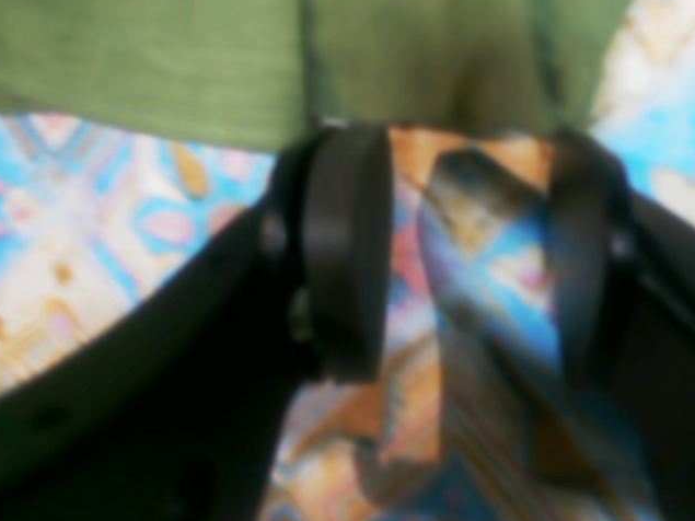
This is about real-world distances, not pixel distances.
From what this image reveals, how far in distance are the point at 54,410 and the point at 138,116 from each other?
112 millimetres

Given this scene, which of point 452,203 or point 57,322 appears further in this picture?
point 57,322

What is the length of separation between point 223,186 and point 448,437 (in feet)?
0.274

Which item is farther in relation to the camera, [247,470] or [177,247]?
[177,247]

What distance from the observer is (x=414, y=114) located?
13.2 centimetres

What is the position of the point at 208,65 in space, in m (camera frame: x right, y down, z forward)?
(-0.032, -0.047, 0.149)

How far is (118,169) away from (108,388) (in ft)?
0.392

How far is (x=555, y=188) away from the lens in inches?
4.17

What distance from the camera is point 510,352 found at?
0.132 metres

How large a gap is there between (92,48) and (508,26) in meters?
0.104

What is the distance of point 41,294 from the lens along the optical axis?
196 millimetres

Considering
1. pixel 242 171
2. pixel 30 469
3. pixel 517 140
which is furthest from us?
pixel 242 171

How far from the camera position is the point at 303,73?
0.459 feet

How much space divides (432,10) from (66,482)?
0.348 feet

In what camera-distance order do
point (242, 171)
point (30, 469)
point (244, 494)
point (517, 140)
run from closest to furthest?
point (30, 469) → point (244, 494) → point (517, 140) → point (242, 171)

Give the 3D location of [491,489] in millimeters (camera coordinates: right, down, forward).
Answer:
(34, 53, 140)

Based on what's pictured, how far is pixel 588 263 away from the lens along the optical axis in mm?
85

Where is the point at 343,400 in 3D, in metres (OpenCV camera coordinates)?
(0.000, 0.034, 0.154)

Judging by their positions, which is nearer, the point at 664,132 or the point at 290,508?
the point at 664,132

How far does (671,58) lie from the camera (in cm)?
10.7

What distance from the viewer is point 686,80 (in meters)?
0.106

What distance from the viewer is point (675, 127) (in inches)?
4.28
